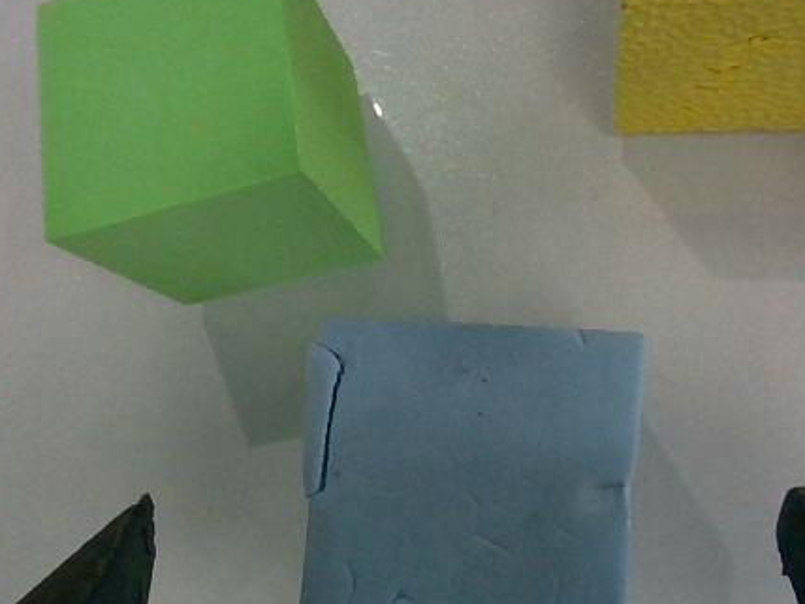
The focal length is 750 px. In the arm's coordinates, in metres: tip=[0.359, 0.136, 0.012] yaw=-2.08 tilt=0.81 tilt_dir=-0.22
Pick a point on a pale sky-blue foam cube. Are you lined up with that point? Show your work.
Pale sky-blue foam cube: at (471, 508)
Where the gripper would land if lowered straight down: (464, 518)
Error right in the picture ≈ 0.000 m
Error up in the picture ≈ 0.001 m
Picture right, in the arm's axes = (cos(yaw), sin(yaw)) = (cos(-2.08), sin(-2.08)) = (-0.487, -0.873)
Picture up, in the arm's axes = (-sin(yaw), cos(yaw)) = (0.873, -0.487)
Move = error right * picture right + error up * picture up = 0.000 * (-0.487, -0.873) + 0.001 * (0.873, -0.487) = (0.001, 0.000) m
Goal = tip + move = (0.359, 0.136) + (0.001, 0.000) = (0.360, 0.136) m
Length of the move = sqrt(0.001^2 + 0.000^2) = 0.001 m
Lined up (within 0.02 m)? 0.001 < 0.02, so yes
